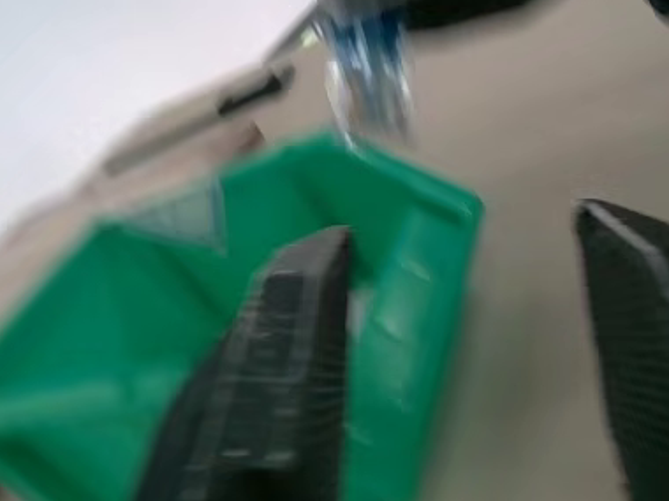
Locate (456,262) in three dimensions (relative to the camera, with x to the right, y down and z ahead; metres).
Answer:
(0.040, 0.004, 0.224)

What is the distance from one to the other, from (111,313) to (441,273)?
6.52 inches

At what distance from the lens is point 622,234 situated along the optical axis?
0.084 m

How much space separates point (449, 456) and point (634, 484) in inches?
4.99

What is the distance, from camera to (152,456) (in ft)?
0.215

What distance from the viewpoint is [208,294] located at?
0.315 meters

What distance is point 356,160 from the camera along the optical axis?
9.36 inches

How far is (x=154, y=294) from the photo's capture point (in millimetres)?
325

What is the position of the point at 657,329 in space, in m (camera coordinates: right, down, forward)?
(0.034, 0.008, 0.070)

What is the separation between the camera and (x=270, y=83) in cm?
64.6

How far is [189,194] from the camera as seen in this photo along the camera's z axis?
28.0 cm

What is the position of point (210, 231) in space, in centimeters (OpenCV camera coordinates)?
(-5.0, -0.8, 28.9)

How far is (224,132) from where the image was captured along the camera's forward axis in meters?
0.635

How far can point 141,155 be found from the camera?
722 mm
